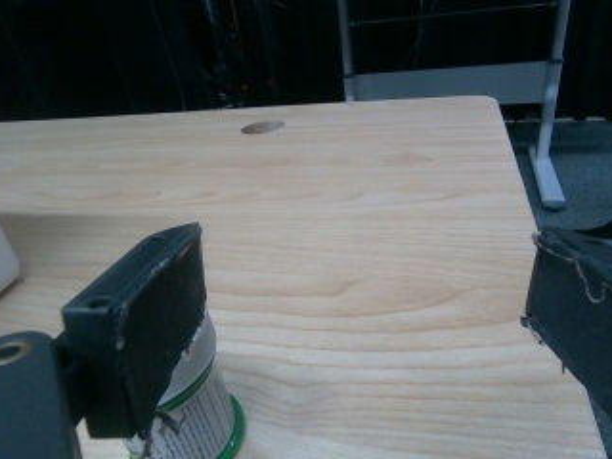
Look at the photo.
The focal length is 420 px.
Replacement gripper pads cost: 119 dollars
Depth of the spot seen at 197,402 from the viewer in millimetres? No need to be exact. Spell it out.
one hundred twenty-seven millimetres
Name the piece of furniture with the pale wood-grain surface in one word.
Table
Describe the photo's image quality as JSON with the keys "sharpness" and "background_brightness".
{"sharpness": "slightly soft", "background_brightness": "dark"}
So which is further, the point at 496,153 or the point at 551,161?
the point at 551,161
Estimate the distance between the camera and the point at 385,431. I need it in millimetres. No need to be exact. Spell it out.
one hundred forty-one millimetres
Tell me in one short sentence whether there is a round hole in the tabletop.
Yes, there is a round hole near the far edge of the tabletop.
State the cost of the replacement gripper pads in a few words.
119 dollars
